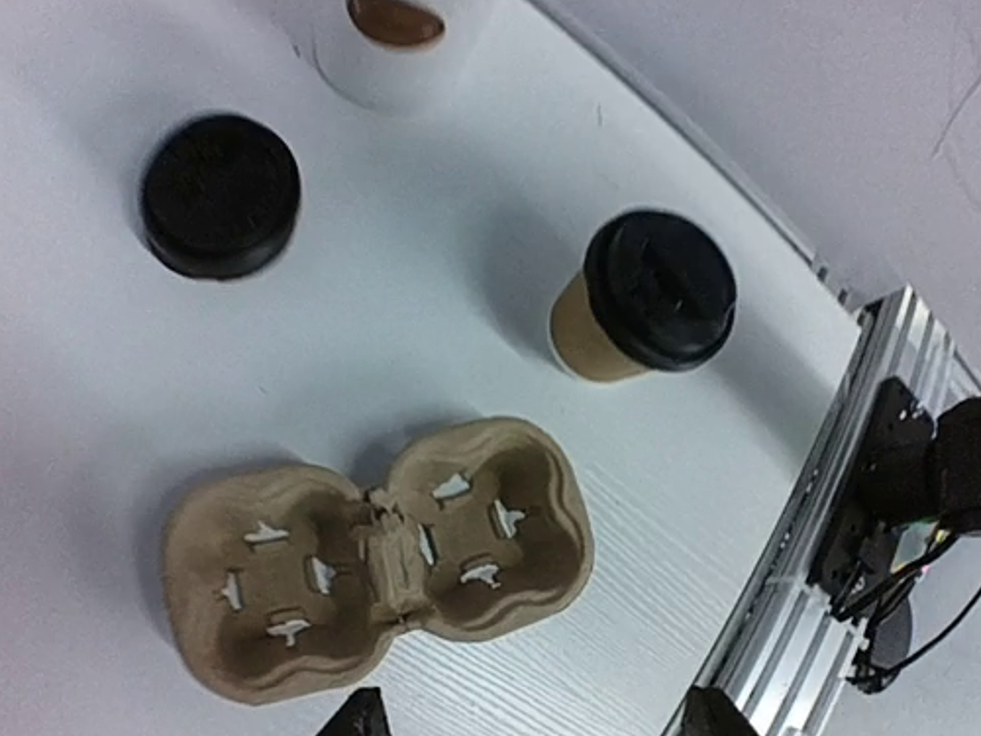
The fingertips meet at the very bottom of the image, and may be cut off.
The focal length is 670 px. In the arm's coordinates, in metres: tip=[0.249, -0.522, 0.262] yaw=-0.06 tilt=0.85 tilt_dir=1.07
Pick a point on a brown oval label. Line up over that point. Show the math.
Brown oval label: pixel (389, 20)
Where the gripper would land: (324, 619)
Gap right in the image ≈ -0.012 m, ignoring height (the point only appears right of the landing spot because of the viewpoint)
Gap up in the image ≈ 0.311 m
Image right, in the arm's axes = (cos(yaw), sin(yaw)) = (cos(-0.06), sin(-0.06)) = (0.998, -0.060)
Image up, in the arm's axes = (-sin(yaw), cos(yaw)) = (0.060, 0.998)
Move = gap right × image right + gap up × image up = -0.012 × (0.998, -0.060) + 0.311 × (0.060, 0.998) = (0.007, 0.311) m
Goal = tip + move = (0.249, -0.522) + (0.007, 0.311) = (0.256, -0.211) m
Length of the move = √(0.007² + 0.311²) = 0.311 m
Lined up before the move (within 0.02 m)? 0.311 ≥ 0.02, so no
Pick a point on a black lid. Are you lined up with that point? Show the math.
Black lid: pixel (222, 177)
Where the gripper would land: (324, 619)
Gap right in the image ≈ -0.080 m
Gap up in the image ≈ 0.217 m
Image right, in the arm's axes = (cos(yaw), sin(yaw)) = (cos(-0.06), sin(-0.06)) = (0.998, -0.060)
Image up, in the arm's axes = (-sin(yaw), cos(yaw)) = (0.060, 0.998)
Move = gap right × image right + gap up × image up = -0.080 × (0.998, -0.060) + 0.217 × (0.060, 0.998) = (-0.067, 0.221) m
Goal = tip + move = (0.249, -0.522) + (-0.067, 0.221) = (0.182, -0.301) m
Length of the move = √((-0.067)² + 0.221²) = 0.231 m
Lined up (within 0.02 m)? 0.231 ≥ 0.02, so no
